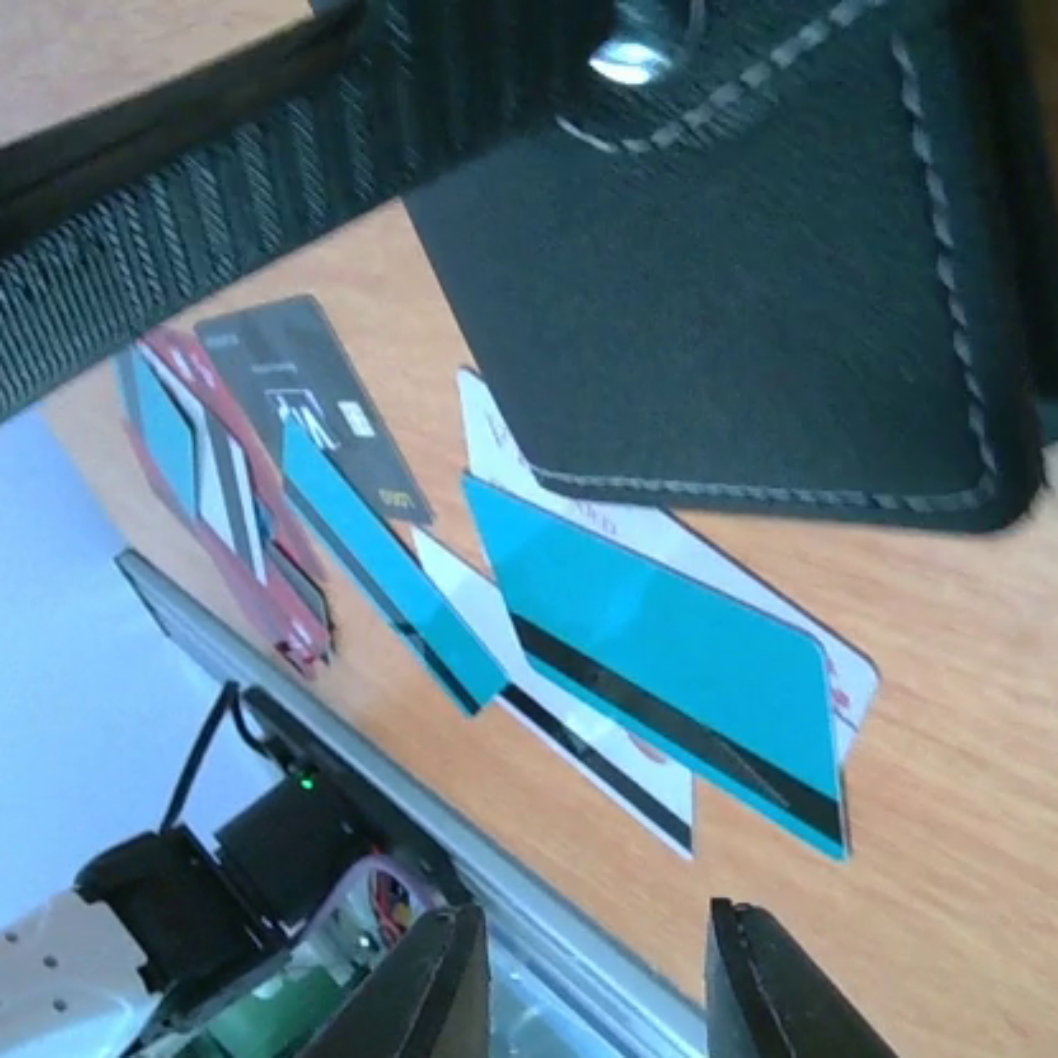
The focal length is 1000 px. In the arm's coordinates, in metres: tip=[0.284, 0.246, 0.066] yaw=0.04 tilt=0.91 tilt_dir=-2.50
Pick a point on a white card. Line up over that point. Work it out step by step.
White card: pixel (598, 766)
Spot straight below the gripper: (943, 630)
Error right in the image ≈ -0.061 m
Error up in the image ≈ -0.115 m
Image right, in the arm's axes = (cos(yaw), sin(yaw)) = (cos(0.04), sin(0.04)) = (0.999, 0.040)
Image up, in the arm's axes = (-sin(yaw), cos(yaw)) = (-0.040, 0.999)
Move = error right × image right + error up × image up = -0.061 × (0.999, 0.040) + (-0.115) × (-0.040, 0.999) = (-0.056, -0.117) m
Goal = tip + move = (0.284, 0.246) + (-0.056, -0.117) = (0.228, 0.129) m
Length of the move = √((-0.056)² + (-0.117)²) = 0.130 m
Lined up to begin with (within 0.02 m)? 0.130 ≥ 0.02, so no
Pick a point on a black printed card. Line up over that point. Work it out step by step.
Black printed card: pixel (321, 392)
Spot straight below the gripper: (943, 630)
Error right in the image ≈ -0.145 m
Error up in the image ≈ -0.050 m, after correcting for the viewing angle (in raw pixels, the point is above the landing spot)
Image right, in the arm's axes = (cos(yaw), sin(yaw)) = (cos(0.04), sin(0.04)) = (0.999, 0.040)
Image up, in the arm's axes = (-sin(yaw), cos(yaw)) = (-0.040, 0.999)
Move = error right × image right + error up × image up = -0.145 × (0.999, 0.040) + (-0.050) × (-0.040, 0.999) = (-0.143, -0.056) m
Goal = tip + move = (0.284, 0.246) + (-0.143, -0.056) = (0.141, 0.190) m
Length of the move = √((-0.143)² + (-0.056)²) = 0.154 m
Lined up to begin with (within 0.02 m)? 0.154 ≥ 0.02, so no
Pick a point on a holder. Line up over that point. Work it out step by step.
Holder: pixel (776, 306)
Spot straight below the gripper: (943, 630)
Error right in the image ≈ -0.018 m
Error up in the image ≈ 0.045 m
Image right, in the arm's axes = (cos(yaw), sin(yaw)) = (cos(0.04), sin(0.04)) = (0.999, 0.040)
Image up, in the arm's axes = (-sin(yaw), cos(yaw)) = (-0.040, 0.999)
Move = error right × image right + error up × image up = -0.018 × (0.999, 0.040) + 0.045 × (-0.040, 0.999) = (-0.020, 0.044) m
Goal = tip + move = (0.284, 0.246) + (-0.020, 0.044) = (0.264, 0.290) m
Length of the move = √((-0.020)² + 0.044²) = 0.048 m
Lined up to begin with (within 0.02 m)? 0.048 ≥ 0.02, so no
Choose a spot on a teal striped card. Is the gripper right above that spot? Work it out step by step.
Teal striped card: pixel (649, 639)
Spot straight below the gripper: (943, 630)
Error right in the image ≈ -0.046 m
Error up in the image ≈ -0.047 m
Image right, in the arm's axes = (cos(yaw), sin(yaw)) = (cos(0.04), sin(0.04)) = (0.999, 0.040)
Image up, in the arm's axes = (-sin(yaw), cos(yaw)) = (-0.040, 0.999)
Move = error right × image right + error up × image up = -0.046 × (0.999, 0.040) + (-0.047) × (-0.040, 0.999) = (-0.044, -0.049) m
Goal = tip + move = (0.284, 0.246) + (-0.044, -0.049) = (0.240, 0.197) m
Length of the move = √((-0.044)² + (-0.049)²) = 0.066 m
Lined up (within 0.02 m)? 0.066 ≥ 0.02, so no
